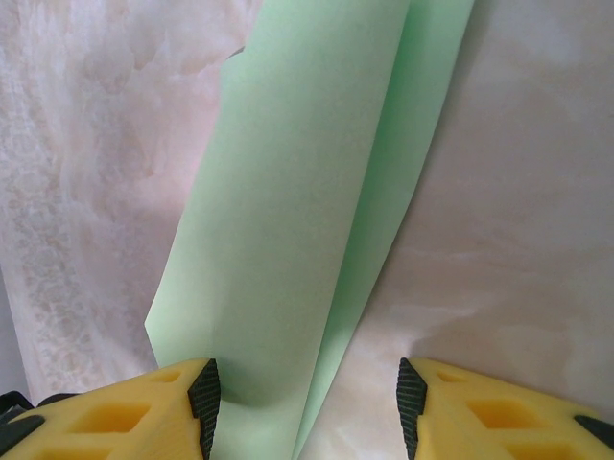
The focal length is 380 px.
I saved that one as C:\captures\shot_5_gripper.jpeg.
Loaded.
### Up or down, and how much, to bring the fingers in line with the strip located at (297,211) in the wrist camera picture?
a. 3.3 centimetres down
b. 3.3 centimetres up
b

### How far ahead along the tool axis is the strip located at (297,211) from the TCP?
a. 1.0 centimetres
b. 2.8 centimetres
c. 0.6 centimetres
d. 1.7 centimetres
b

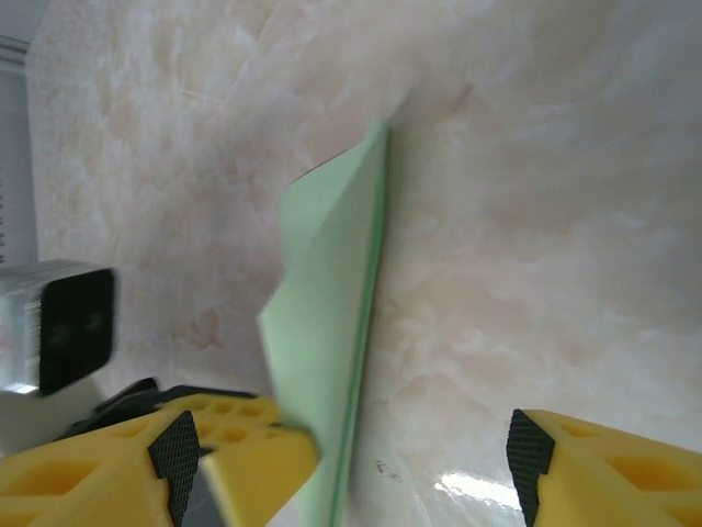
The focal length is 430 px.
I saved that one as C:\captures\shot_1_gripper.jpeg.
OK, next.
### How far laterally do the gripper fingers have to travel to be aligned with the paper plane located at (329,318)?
0.9 centimetres to the left.

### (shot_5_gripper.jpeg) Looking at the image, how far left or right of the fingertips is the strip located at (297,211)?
0.3 centimetres to the left.

